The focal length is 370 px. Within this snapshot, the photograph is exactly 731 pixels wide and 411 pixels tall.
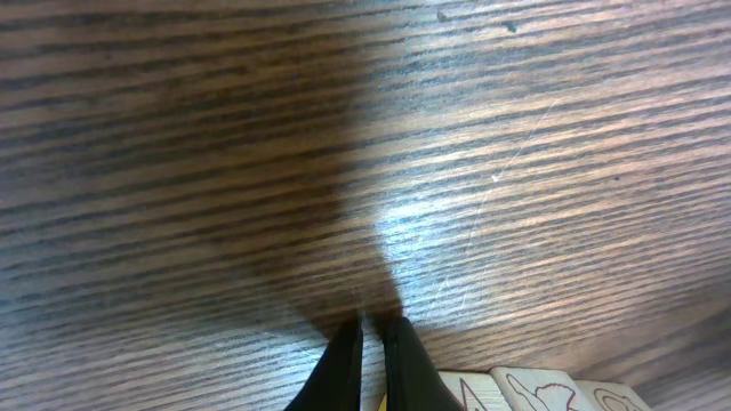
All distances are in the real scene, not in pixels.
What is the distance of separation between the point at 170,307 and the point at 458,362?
79mm

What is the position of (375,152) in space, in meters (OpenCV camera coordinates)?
(0.002, -0.011, 0.075)

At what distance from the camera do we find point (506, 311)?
0.102m

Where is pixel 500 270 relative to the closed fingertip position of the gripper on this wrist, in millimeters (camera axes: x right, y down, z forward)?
(35, -17, 0)

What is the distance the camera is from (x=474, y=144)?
7.8 cm

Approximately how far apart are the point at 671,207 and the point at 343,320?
0.091 meters

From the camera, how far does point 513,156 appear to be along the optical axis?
8.1 cm

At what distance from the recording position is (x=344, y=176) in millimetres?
76

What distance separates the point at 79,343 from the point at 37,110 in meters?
0.051

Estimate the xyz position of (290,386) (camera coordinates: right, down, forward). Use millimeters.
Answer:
(-21, 48, 99)

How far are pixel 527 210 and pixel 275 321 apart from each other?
6.6 centimetres

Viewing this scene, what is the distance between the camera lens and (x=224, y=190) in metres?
0.073

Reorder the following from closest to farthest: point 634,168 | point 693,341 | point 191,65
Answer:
point 191,65 < point 634,168 < point 693,341

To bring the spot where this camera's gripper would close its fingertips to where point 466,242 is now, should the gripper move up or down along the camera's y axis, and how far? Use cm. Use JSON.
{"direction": "up", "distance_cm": 2.5}

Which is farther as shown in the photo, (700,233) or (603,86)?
(700,233)

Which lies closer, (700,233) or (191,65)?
(191,65)

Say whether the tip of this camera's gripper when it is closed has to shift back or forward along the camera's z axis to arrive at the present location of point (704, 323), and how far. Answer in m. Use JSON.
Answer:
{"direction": "forward", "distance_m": 0.028}

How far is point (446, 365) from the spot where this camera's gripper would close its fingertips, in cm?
3.0

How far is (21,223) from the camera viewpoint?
68mm

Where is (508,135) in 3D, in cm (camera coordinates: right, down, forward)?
(3.0, -1.5, 7.9)

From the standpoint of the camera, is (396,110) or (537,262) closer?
(396,110)

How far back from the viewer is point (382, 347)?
10.0 centimetres

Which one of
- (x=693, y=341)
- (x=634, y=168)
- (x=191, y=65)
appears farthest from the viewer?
(x=693, y=341)

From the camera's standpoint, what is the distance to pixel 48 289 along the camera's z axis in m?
0.074

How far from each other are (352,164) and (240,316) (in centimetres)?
4.5

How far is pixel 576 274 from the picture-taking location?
0.101 metres

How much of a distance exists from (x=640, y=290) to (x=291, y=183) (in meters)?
0.107
